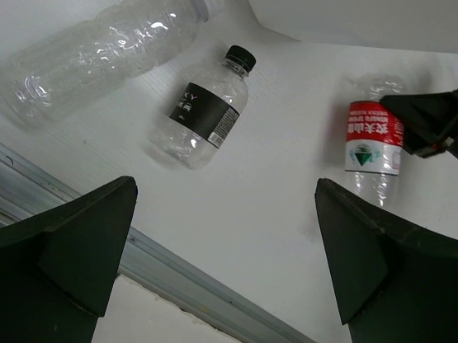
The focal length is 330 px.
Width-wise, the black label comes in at 4.1 cm.
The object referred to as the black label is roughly 5.9 cm long.
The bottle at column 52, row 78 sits 30.6 cm from the camera.
